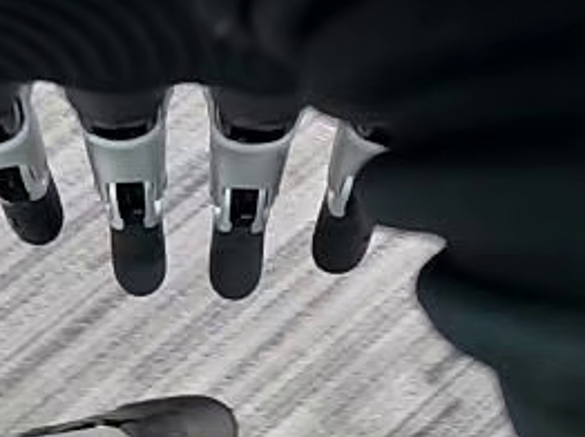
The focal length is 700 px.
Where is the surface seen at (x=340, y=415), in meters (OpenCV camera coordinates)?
(0.039, 0.154, 0.537)

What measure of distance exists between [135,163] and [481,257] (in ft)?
0.356

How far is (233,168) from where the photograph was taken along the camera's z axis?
16.0 cm

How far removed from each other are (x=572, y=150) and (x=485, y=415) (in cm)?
54.5

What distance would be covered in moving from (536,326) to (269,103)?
0.212 ft

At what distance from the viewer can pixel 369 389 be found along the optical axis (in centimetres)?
54.8

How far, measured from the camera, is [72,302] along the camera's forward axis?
0.527 meters

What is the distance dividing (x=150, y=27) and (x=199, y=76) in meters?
0.011

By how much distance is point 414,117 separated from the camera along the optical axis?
6.8cm

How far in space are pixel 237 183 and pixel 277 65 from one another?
0.274 ft

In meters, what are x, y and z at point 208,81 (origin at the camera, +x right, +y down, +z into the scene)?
(-0.011, -0.017, 0.093)

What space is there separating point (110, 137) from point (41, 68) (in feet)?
0.209

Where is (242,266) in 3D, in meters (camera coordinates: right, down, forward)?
(-0.014, 0.013, 0.193)

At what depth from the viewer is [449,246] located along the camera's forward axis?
7.5 centimetres

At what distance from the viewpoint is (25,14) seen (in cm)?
8.0

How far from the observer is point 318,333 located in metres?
0.552

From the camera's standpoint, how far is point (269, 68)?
0.283ft

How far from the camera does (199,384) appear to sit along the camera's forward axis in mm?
524
